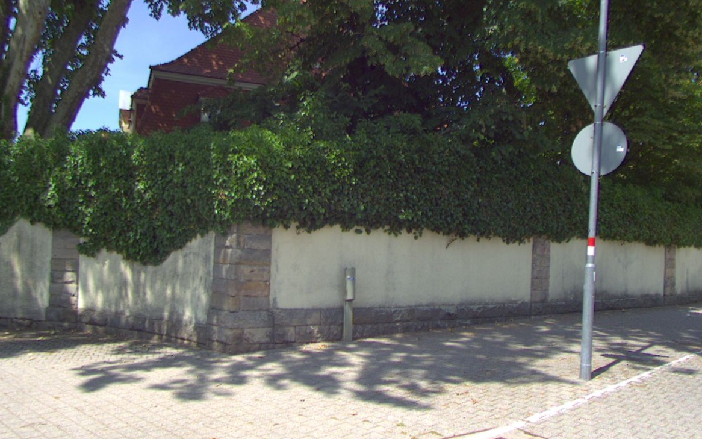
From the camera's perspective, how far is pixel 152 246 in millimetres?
9360

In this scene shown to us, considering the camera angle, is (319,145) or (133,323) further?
(133,323)

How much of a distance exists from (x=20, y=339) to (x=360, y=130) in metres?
6.18

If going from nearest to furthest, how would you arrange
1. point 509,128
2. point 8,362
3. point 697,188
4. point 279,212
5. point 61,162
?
point 8,362 → point 279,212 → point 61,162 → point 509,128 → point 697,188

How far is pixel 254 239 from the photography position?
26.9ft

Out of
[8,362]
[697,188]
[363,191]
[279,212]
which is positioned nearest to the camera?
[8,362]

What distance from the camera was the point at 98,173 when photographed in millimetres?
9664

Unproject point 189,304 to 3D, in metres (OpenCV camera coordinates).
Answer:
(-2.46, 1.24, 8.88)

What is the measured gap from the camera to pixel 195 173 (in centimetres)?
832

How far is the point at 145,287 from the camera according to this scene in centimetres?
958

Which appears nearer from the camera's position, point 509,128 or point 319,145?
point 319,145

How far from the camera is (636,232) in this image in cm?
1407

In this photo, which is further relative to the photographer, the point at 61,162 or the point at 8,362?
the point at 61,162

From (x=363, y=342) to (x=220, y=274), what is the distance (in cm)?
229

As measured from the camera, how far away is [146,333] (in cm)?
945

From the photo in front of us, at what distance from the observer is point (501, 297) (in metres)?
11.3

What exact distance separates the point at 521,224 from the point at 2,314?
380 inches

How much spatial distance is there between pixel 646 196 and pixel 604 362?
27.0 feet

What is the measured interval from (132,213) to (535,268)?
7.57 metres

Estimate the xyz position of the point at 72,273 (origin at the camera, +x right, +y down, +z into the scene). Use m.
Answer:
(-4.92, 0.92, 10.17)

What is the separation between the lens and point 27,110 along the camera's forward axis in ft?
46.9

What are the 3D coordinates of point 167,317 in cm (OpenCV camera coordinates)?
(-292, 149, 923)

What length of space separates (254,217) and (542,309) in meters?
6.45
